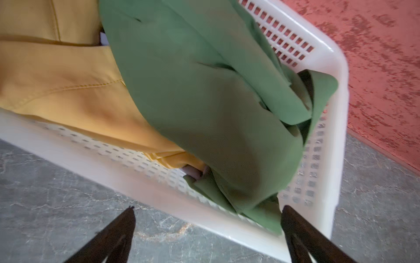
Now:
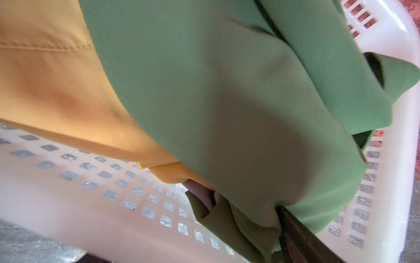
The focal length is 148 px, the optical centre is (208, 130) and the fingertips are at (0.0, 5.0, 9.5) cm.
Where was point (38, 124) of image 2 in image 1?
[95, 130]
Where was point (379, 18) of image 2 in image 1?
[314, 45]
